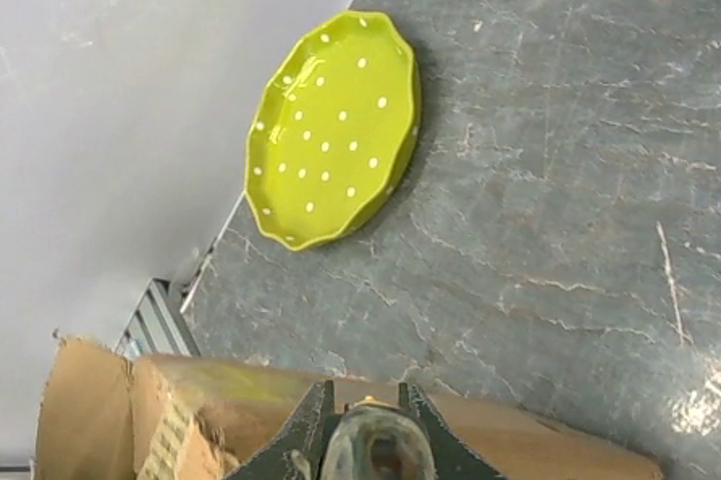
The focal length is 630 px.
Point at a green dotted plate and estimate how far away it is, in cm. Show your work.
Pixel: (332, 143)
Opposite edges: (279, 241), (389, 20)
Apparent size = √((389 − 279)² + (241 − 20)²) = 247 px
True size ≈ 19.0 cm
Depth = focal length × true size ÷ apparent size = 630 × 19.0 ÷ 247 = 48.5 cm
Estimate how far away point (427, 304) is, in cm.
42.8
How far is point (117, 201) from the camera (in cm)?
62.4
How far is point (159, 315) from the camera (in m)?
0.682
